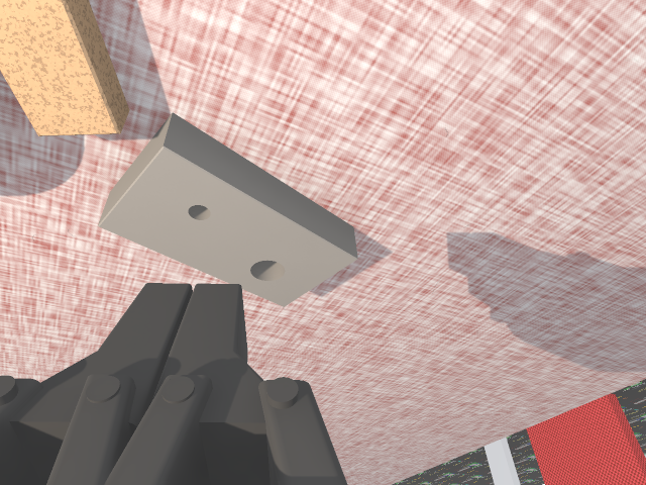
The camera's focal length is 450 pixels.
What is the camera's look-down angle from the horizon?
about 40 degrees

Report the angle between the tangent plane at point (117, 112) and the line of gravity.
about 1 degree

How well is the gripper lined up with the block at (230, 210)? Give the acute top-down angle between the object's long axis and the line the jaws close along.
about 42 degrees

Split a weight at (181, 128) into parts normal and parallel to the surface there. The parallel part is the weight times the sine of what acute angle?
about 90 degrees

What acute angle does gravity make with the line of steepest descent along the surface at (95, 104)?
about 90 degrees

